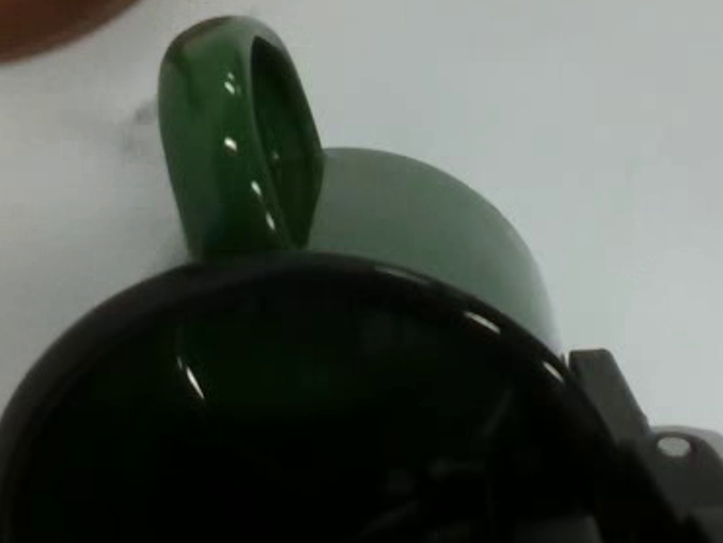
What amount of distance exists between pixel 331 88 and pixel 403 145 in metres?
0.023

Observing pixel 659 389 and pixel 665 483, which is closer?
pixel 665 483

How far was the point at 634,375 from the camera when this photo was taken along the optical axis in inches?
11.49

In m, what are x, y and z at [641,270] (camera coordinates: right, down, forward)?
(0.070, 0.000, 0.295)

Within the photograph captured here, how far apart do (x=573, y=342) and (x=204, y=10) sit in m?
0.125

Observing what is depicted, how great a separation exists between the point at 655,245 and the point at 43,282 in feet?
0.502

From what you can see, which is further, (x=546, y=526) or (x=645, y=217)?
(x=645, y=217)

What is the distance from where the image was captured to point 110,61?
0.301 m

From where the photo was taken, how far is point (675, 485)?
140mm

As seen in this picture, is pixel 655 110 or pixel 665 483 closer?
pixel 665 483

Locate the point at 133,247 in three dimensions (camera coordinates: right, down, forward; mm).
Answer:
(-57, -6, 297)

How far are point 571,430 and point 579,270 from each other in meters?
0.145

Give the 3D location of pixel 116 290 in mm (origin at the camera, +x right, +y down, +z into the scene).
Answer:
(-61, 5, 296)

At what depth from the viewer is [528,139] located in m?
0.299

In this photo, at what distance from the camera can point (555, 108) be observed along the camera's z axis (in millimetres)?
299

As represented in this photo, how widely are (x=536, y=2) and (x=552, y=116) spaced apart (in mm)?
30

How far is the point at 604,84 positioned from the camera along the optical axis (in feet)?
0.983

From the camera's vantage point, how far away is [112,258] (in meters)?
0.296

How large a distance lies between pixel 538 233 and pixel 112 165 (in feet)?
0.356

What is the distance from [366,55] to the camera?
30.2 cm

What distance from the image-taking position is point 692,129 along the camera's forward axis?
0.298 meters
